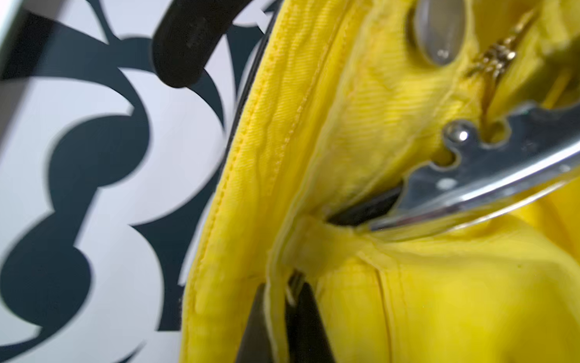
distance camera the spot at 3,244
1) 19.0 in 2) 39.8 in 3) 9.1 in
3) 9.1 in
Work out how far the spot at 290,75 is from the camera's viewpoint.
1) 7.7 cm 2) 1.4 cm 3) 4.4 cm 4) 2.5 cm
1) 7.7 cm
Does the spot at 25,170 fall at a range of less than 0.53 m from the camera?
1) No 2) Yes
2) Yes
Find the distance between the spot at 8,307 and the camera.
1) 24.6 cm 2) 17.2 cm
1) 24.6 cm
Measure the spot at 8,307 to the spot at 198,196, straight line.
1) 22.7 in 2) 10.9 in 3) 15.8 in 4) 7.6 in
4) 7.6 in
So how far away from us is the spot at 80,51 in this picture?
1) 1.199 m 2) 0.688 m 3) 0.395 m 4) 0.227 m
4) 0.227 m
